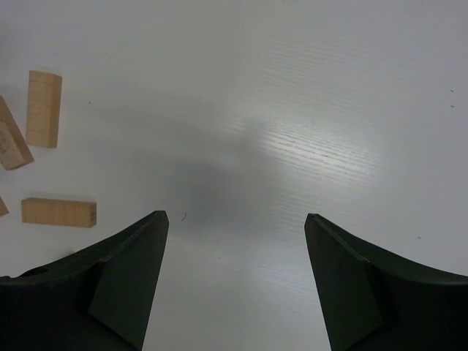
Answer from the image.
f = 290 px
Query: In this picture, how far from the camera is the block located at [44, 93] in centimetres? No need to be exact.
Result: 28
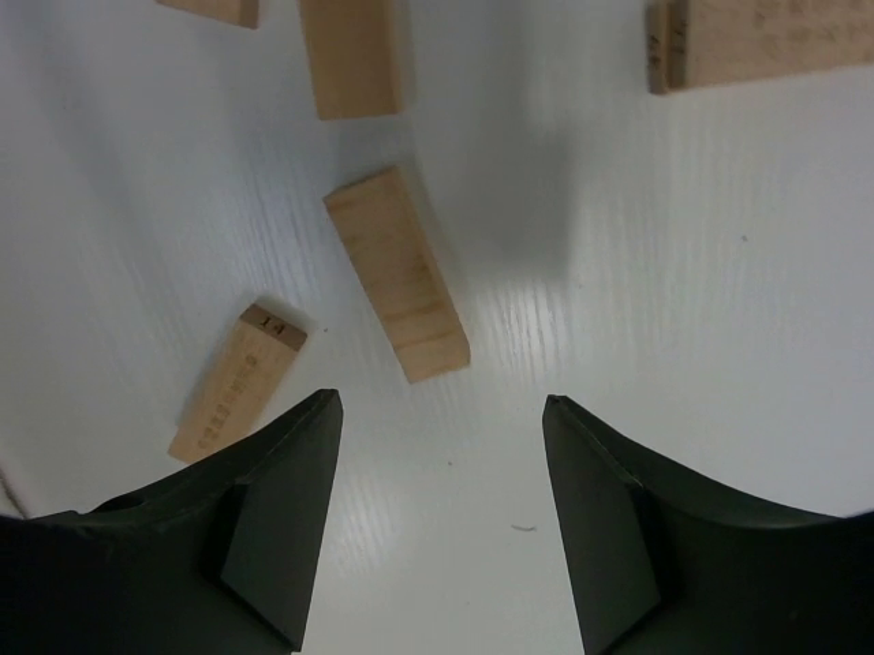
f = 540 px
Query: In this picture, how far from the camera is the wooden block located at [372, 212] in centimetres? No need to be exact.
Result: 18
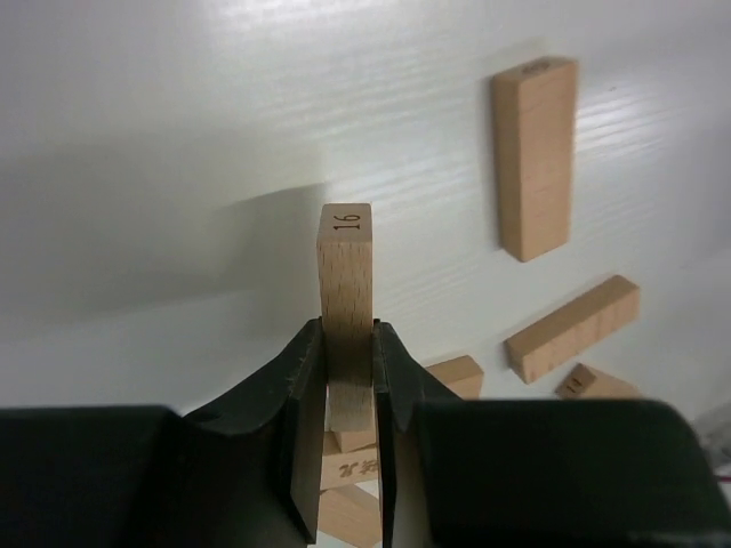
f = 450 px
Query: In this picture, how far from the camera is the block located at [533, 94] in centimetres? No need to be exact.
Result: 15
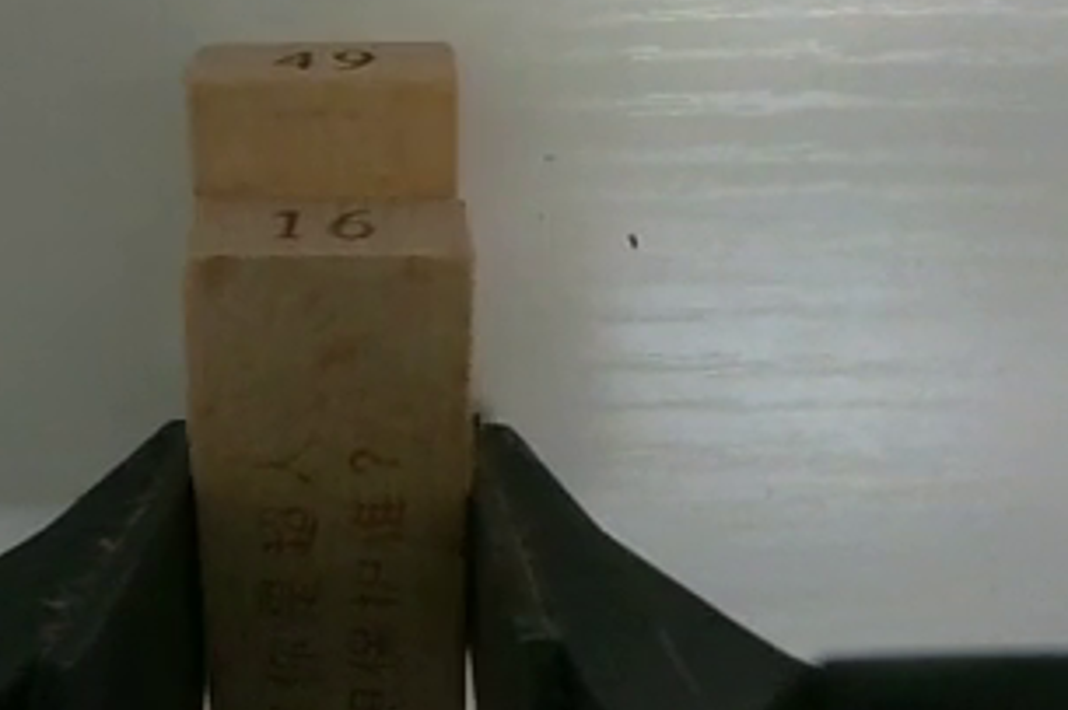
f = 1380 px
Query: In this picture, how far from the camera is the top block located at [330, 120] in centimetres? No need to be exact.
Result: 12
